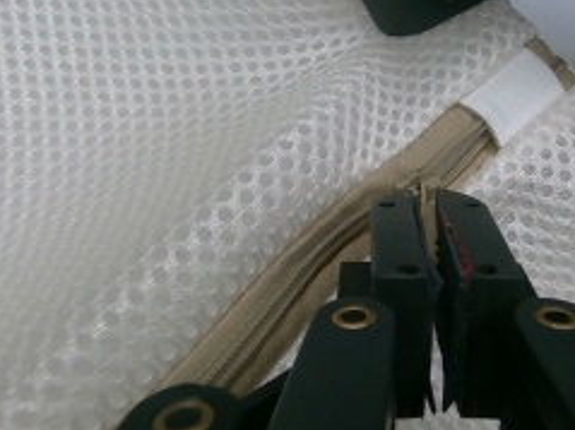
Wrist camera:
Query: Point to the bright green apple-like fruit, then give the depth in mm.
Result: Not found
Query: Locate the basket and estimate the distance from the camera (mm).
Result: Not found
